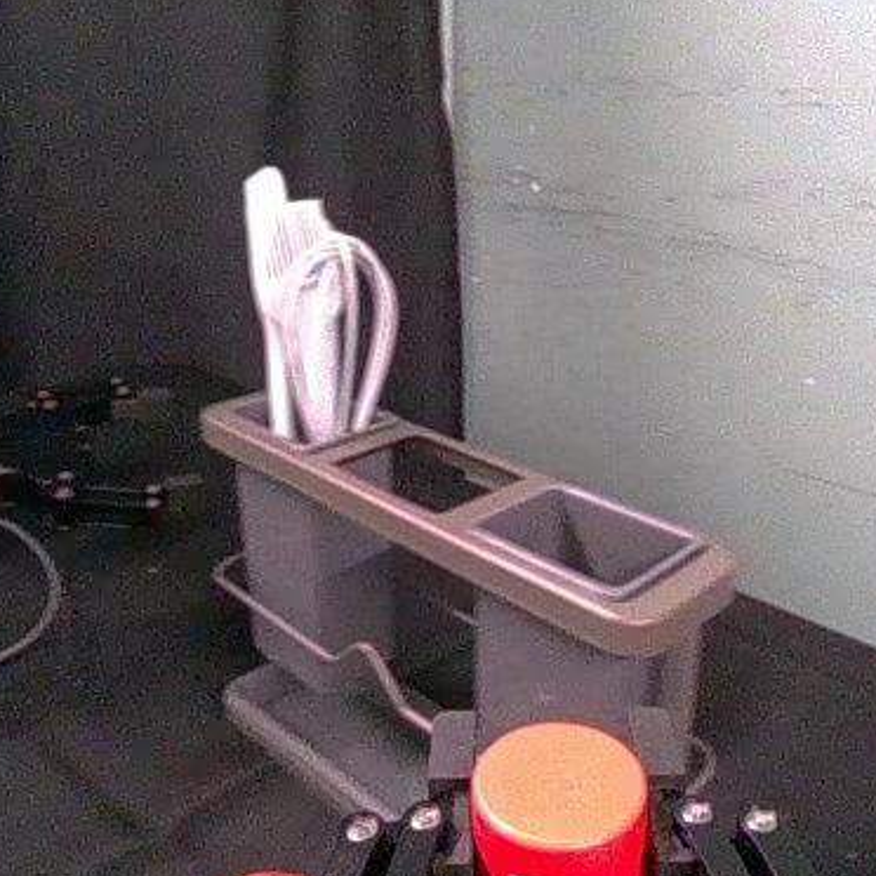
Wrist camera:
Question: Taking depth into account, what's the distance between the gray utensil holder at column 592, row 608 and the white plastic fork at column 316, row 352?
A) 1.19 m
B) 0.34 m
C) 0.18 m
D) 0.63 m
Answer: C

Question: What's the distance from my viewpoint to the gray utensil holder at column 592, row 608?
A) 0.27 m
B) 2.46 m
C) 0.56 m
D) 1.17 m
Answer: A

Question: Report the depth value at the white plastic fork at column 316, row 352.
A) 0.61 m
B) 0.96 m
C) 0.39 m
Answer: C

